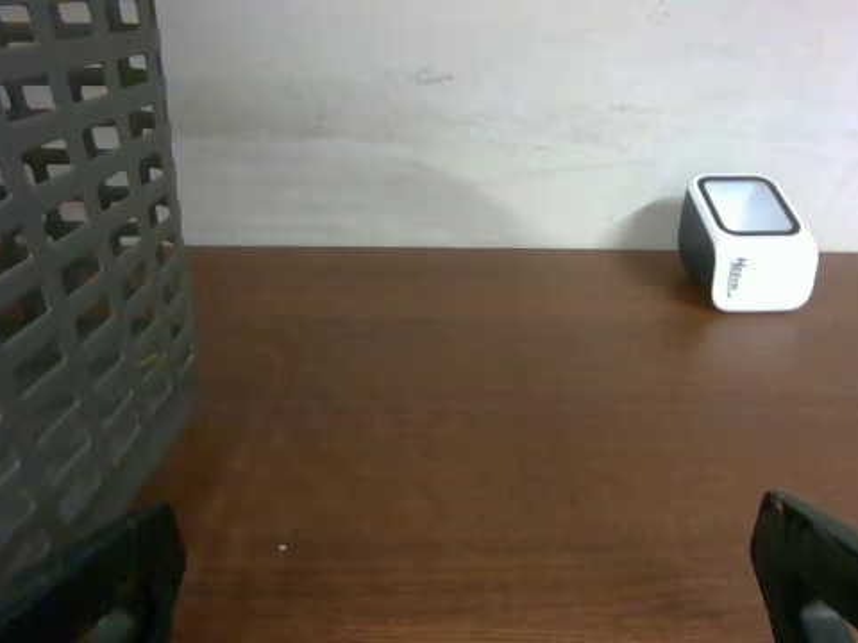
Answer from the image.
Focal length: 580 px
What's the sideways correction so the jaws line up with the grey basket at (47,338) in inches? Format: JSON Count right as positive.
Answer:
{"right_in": -6.6}
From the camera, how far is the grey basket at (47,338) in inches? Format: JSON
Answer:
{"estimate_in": 9.0}
